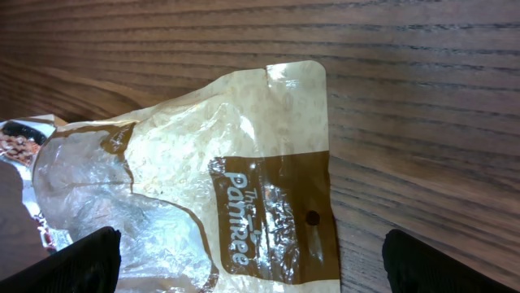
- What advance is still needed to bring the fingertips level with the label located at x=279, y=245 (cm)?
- 3.3 cm.
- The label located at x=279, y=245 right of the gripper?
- yes
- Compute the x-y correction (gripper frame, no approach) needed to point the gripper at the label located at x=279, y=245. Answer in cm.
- Right by 1.1 cm, down by 3.4 cm.
